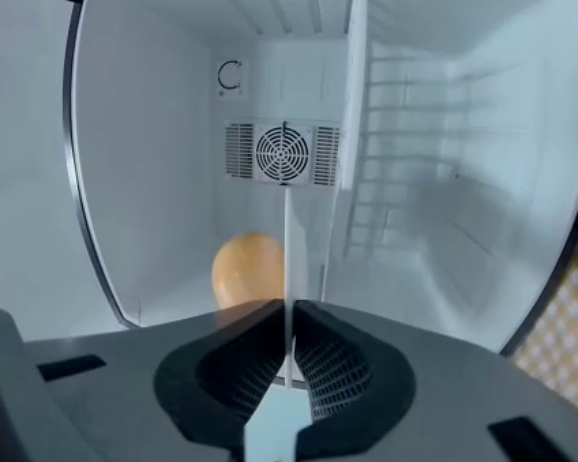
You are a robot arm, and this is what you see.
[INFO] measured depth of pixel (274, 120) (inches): 11.2
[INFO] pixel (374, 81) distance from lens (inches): 9.0
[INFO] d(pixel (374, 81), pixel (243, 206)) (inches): 11.5
